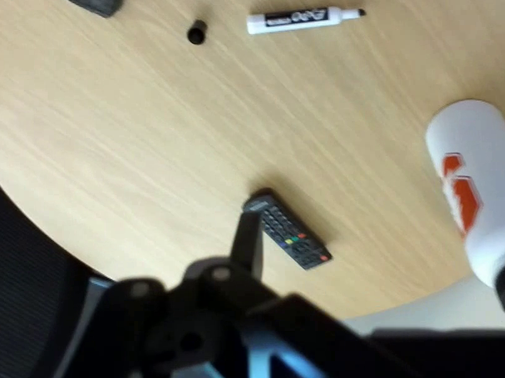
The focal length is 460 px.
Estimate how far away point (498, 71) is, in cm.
51.6
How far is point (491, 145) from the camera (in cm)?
45.7
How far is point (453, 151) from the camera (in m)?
0.480
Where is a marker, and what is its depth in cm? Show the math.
Pixel: (285, 21)
Edges: (247, 25), (365, 12)
Span in the image = sqrt((365 - 247)^2 + (25 - 12)^2) = 119 px
True span: about 11.9 cm
Depth = focal length * true span / span in the image = 460 * 11.9 / 119 = 46.0 cm
